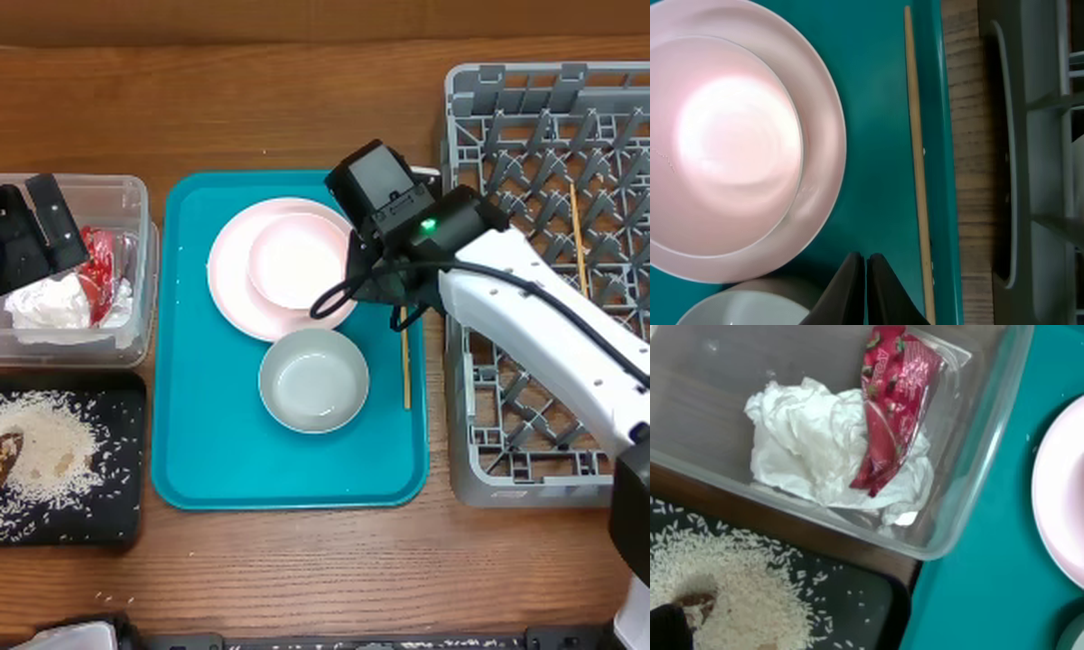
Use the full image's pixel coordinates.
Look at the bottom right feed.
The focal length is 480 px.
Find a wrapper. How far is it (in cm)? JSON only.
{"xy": [889, 403], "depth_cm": 35.1}
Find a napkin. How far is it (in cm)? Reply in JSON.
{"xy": [809, 438], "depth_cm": 34.0}
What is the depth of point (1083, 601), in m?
0.410
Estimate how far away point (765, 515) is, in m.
0.379
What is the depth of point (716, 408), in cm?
37.5
